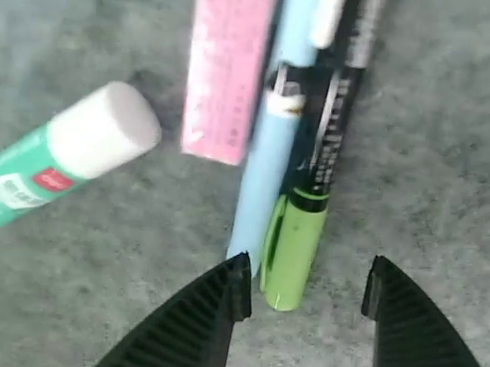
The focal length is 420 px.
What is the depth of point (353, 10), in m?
0.096
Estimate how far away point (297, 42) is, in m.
0.099
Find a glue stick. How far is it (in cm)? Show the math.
Location: (66, 157)
Edges: (41, 126), (74, 188)
Span in the image = sqrt((74 - 41)**2 + (188 - 126)**2) = 70 px
Actual span ~ 1.9 cm
Depth = focal length * actual span / span in the image = 420 * 1.9 / 70 = 11.4 cm
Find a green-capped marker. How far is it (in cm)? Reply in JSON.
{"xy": [302, 213], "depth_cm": 12.1}
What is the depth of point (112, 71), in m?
0.121
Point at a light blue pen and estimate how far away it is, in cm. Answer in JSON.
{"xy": [271, 157], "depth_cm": 11.4}
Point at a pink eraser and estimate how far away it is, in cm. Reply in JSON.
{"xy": [225, 68], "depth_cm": 10.1}
